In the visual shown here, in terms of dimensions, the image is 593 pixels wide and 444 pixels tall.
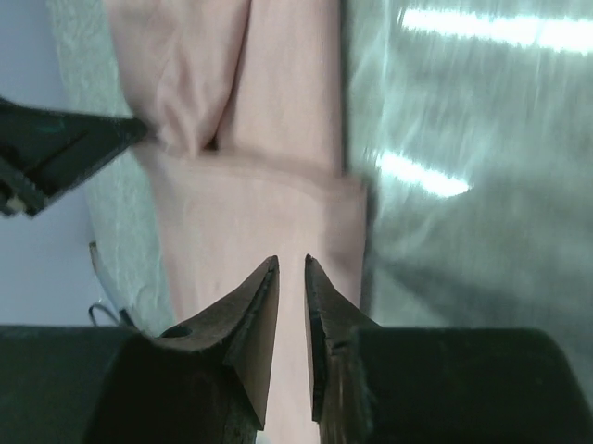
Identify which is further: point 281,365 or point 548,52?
point 281,365

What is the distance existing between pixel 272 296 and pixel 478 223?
0.231ft

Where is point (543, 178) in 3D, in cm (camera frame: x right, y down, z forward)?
(6.5, -1.1, 9.7)

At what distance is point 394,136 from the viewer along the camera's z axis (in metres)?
0.130

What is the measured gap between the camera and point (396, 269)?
14.5 centimetres

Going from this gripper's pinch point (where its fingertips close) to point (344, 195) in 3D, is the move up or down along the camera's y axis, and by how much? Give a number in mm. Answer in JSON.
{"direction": "up", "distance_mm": 28}

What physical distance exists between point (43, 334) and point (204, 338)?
0.039m

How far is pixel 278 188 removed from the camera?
0.177 meters

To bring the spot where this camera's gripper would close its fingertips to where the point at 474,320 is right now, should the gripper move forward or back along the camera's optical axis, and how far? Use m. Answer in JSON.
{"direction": "back", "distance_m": 0.025}

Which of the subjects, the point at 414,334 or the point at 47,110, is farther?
the point at 47,110

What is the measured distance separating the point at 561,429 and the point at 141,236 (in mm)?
458

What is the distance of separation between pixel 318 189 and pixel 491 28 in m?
0.082

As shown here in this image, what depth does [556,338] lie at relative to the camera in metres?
0.105

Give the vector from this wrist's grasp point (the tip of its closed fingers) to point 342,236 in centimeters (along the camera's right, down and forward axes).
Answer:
(2.1, -1.2, 0.4)

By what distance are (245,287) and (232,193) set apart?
11.1cm

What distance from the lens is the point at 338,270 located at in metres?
0.161

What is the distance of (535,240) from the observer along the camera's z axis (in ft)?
0.338

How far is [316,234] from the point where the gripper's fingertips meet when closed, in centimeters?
2.2

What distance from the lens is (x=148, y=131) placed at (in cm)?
26.8

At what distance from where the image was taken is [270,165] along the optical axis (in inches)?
7.07

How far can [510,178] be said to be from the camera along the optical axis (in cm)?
10.4

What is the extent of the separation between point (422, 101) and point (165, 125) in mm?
169

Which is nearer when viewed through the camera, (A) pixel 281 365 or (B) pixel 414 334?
(B) pixel 414 334

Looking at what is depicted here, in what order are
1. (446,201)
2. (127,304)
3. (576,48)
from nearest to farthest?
1. (576,48)
2. (446,201)
3. (127,304)

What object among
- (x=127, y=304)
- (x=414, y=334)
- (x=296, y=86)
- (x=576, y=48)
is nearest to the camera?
(x=414, y=334)

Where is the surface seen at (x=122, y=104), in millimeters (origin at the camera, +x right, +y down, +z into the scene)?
(-180, -115, 359)

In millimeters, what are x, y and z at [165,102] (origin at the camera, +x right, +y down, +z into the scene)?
(-84, -72, 220)
